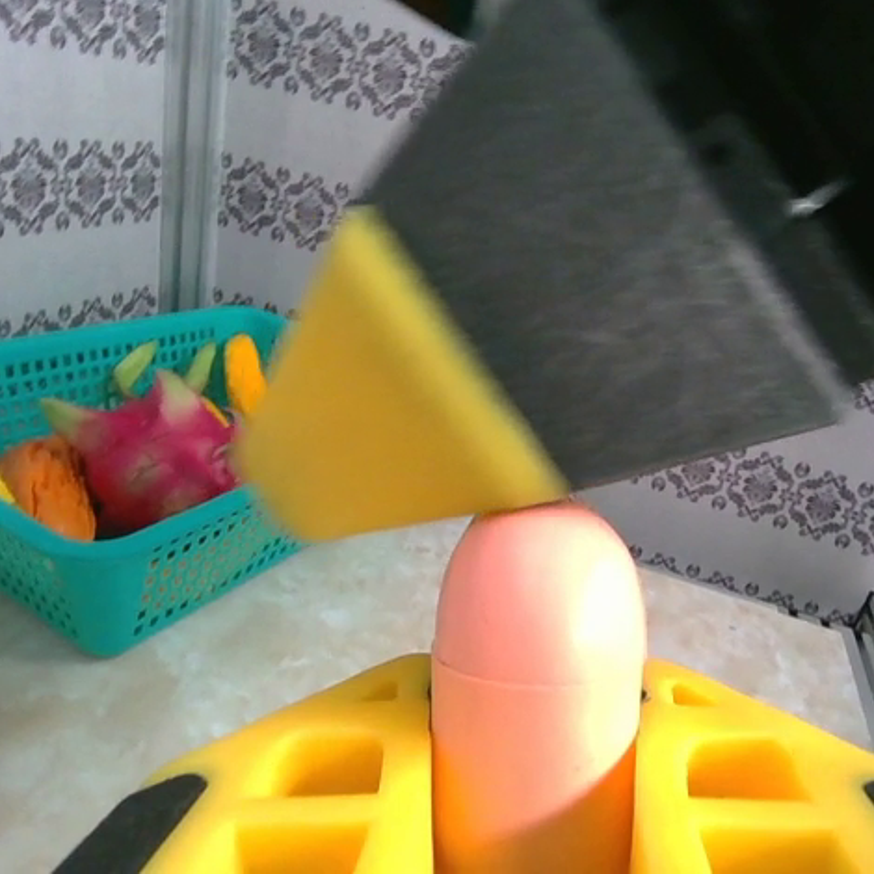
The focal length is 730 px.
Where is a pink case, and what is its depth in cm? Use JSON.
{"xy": [540, 651], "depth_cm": 6.6}
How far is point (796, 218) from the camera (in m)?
0.08
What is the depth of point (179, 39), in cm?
62.7
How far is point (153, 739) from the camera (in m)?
0.38
